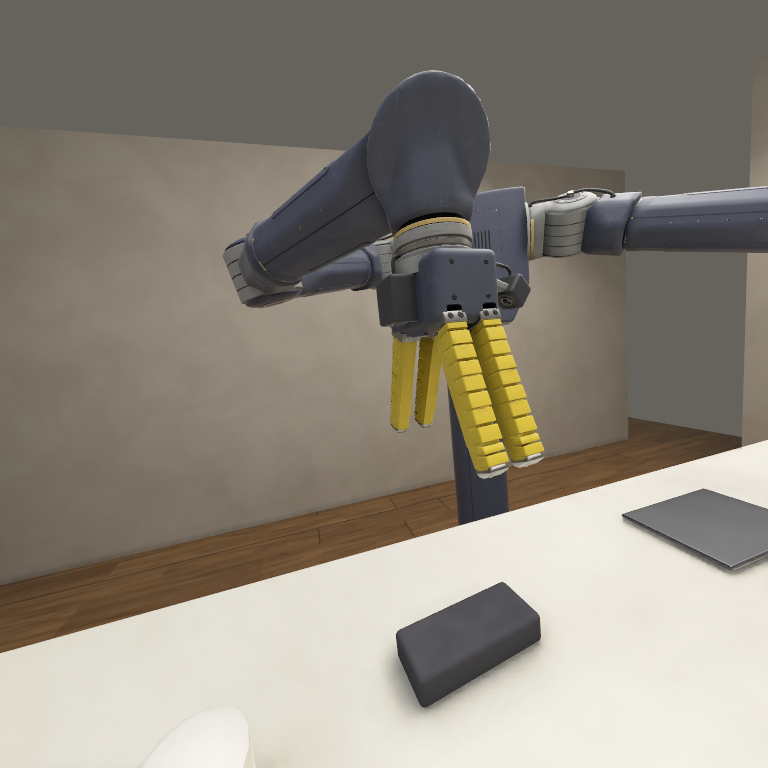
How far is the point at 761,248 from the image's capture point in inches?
19.03

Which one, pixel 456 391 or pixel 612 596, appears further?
pixel 612 596

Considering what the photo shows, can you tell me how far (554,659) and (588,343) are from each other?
9.192 feet

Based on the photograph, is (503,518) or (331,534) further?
(331,534)

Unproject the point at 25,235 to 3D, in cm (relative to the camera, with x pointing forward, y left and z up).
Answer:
(149.8, 181.1, 75.0)

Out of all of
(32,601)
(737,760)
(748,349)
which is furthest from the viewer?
(748,349)

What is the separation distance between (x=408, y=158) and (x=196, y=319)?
1893 millimetres

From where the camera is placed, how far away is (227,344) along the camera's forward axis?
1.779m

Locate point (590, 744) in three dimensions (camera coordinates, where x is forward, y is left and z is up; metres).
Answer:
(0.206, -0.144, -0.251)

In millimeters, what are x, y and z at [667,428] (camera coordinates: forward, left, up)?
(2878, -2752, -432)

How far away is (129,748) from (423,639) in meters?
0.242

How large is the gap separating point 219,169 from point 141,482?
185.8cm

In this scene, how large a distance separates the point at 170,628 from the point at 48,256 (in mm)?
2123

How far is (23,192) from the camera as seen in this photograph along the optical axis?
148.3 cm

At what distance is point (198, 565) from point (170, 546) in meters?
0.354

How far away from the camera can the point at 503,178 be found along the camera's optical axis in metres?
2.174

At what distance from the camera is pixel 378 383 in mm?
2046

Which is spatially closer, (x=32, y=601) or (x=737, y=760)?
(x=737, y=760)

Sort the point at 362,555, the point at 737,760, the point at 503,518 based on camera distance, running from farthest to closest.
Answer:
the point at 503,518
the point at 362,555
the point at 737,760

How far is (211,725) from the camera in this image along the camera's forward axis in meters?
0.164

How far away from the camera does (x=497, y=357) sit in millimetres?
205

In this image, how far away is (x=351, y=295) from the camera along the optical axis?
1.950m

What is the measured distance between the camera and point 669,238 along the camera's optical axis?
0.555 m
